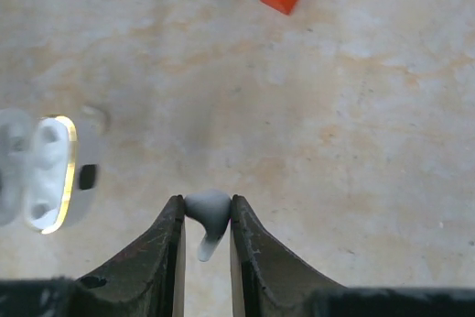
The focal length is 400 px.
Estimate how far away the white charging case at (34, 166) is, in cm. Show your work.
Real span ≈ 4.8 cm
Opposite edges: (27, 222), (42, 117)
Apparent span = √((42 - 27)² + (222 - 117)²) = 106 px
Distance = focal length · real span / apparent span = 400 · 4.8 / 106 = 18.1 cm
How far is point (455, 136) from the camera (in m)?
0.235
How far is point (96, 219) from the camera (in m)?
0.325
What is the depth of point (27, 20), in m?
0.367
